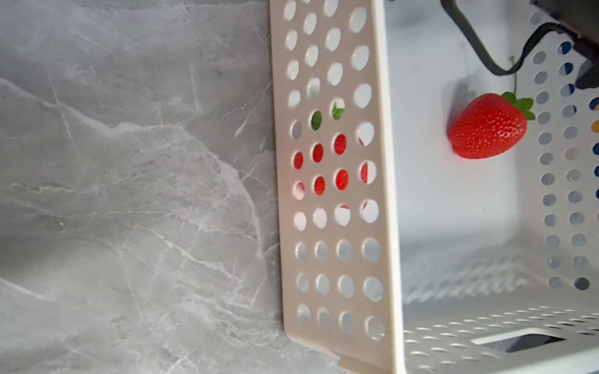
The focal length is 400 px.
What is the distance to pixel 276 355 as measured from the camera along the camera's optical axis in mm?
212

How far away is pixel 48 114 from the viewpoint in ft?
0.522

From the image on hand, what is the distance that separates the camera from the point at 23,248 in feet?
0.472

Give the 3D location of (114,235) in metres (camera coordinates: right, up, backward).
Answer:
(-0.085, -0.020, -0.168)

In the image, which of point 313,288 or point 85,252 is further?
point 313,288

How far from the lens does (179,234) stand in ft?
0.618

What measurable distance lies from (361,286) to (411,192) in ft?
0.437

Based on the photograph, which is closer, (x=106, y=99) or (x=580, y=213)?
(x=106, y=99)

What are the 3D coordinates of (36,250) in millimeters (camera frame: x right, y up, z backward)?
(-111, -24, -147)

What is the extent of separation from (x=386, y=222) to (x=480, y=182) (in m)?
0.208

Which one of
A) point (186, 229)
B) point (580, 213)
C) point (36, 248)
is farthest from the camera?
point (580, 213)

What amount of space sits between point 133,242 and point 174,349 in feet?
0.173

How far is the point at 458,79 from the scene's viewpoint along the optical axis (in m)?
0.342

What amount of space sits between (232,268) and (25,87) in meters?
0.125

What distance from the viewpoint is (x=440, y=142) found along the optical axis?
1.050ft

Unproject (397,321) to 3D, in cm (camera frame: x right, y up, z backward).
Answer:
(3.5, -4.7, -15.6)

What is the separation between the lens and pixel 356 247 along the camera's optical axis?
0.588 feet

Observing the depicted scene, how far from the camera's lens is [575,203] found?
0.345 meters

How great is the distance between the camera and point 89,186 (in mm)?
165

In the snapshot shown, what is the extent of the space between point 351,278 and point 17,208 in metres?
0.146

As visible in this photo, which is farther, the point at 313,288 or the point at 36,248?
the point at 313,288

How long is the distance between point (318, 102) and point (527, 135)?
231mm

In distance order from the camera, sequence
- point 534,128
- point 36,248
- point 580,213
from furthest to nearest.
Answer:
point 534,128
point 580,213
point 36,248
